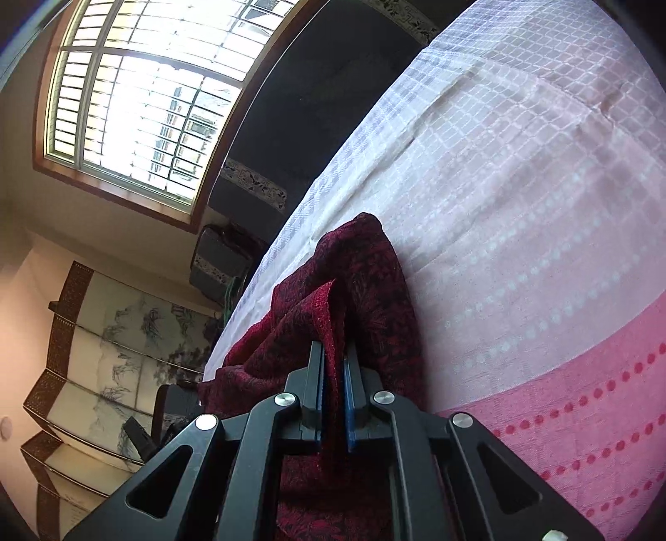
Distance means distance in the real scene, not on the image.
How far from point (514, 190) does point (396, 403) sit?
0.100 metres

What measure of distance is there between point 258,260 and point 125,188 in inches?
49.15

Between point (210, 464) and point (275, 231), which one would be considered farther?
point (275, 231)

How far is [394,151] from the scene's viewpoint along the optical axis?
0.184m

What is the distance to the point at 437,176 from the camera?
0.439 ft

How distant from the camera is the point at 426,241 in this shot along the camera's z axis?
0.127m

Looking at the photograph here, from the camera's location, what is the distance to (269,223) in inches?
50.31

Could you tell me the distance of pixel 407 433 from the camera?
6.1 cm

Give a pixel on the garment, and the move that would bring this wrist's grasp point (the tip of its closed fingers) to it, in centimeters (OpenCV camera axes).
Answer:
(366,271), offset (1.6, -4.2, -0.7)

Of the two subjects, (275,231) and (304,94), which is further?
(275,231)

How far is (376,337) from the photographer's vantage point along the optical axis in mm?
108

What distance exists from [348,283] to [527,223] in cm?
8.8

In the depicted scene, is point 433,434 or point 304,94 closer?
point 433,434

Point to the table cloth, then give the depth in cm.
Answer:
[520, 208], 8.2 cm

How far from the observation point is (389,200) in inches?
6.67

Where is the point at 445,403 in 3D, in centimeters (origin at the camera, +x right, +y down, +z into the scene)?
(4.4, 4.7, 8.6)

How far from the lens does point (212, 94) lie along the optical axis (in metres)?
1.054

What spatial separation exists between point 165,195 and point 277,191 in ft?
3.352

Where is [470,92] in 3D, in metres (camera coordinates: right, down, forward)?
(0.096, -0.133, 0.122)
